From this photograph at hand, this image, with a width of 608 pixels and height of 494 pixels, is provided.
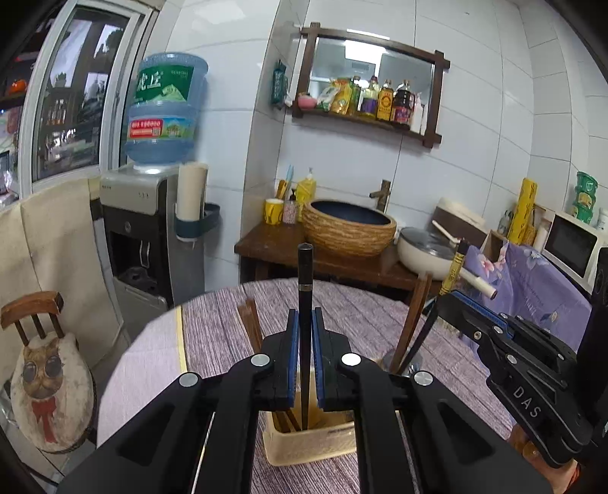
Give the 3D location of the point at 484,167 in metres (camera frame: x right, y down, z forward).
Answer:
(0.974, -0.475, 0.919)

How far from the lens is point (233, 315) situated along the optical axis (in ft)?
1.539

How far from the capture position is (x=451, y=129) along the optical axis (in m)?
0.885

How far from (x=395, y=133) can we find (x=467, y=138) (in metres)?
0.415

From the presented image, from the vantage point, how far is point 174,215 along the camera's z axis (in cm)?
63.0

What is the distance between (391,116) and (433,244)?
59.0 centimetres

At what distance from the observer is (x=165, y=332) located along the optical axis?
1.224 feet

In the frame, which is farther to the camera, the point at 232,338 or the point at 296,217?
the point at 296,217

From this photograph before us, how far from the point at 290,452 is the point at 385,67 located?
1.358m

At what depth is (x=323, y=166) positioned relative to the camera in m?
1.080

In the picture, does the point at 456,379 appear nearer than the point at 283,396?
No

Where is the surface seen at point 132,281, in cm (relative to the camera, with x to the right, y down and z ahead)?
(-66.0, 10.0, 70.8)

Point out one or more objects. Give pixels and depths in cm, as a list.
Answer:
- holder [312, 443]: 16.9 cm
- table [213, 334]: 40.6 cm

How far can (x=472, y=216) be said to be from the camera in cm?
86.3

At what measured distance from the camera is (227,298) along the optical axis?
51.6 cm

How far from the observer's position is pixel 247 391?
63 mm

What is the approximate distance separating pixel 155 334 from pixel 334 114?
1029 millimetres

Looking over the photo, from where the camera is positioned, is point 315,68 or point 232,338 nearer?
point 232,338
